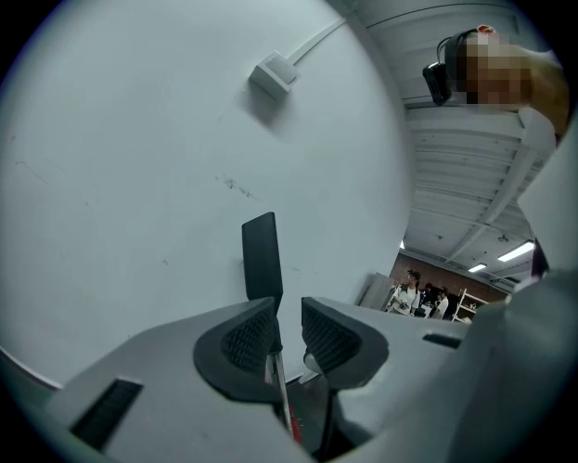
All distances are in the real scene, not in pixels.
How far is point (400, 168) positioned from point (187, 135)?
4.373 ft

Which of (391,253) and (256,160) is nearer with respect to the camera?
(256,160)

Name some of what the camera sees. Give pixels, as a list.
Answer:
- nozzle [263,260]

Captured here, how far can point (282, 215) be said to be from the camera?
0.348 metres

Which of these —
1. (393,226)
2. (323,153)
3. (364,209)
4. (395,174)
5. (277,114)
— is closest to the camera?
(277,114)

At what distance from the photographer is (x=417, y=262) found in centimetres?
415.2

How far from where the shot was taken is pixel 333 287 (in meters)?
0.607

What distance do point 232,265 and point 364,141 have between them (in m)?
0.672

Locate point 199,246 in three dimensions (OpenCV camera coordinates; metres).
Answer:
(-0.175, 0.029, 0.245)

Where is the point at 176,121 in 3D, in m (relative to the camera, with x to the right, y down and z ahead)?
(-0.191, -0.188, 0.162)

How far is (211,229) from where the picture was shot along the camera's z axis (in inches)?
9.99

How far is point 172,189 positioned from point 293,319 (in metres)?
0.553

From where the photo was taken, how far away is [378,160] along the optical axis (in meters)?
0.610

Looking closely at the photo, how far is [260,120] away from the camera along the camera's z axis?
24.9 centimetres

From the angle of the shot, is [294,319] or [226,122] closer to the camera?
[226,122]

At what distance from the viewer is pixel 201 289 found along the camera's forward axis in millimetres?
264

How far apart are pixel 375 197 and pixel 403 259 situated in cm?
565.5

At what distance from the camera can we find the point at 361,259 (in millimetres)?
731
